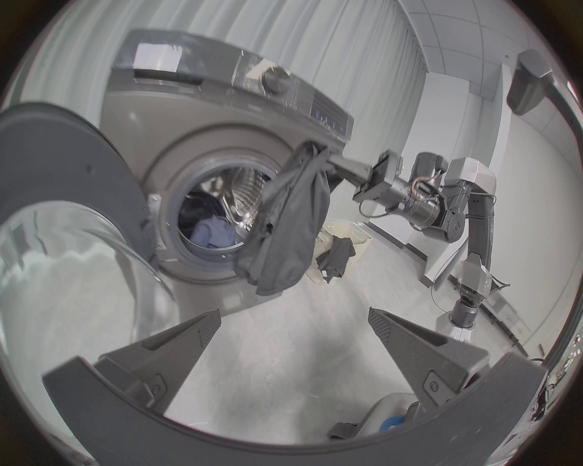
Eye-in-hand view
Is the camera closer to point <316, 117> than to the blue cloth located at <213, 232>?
Yes.
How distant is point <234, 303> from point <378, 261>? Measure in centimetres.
150.9 centimetres.
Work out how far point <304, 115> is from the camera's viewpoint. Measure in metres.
0.310 metres.
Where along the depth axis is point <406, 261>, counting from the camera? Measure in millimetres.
1797 millimetres.
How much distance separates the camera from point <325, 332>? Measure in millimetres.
685 millimetres.
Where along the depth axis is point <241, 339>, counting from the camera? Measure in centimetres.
54.0 centimetres.
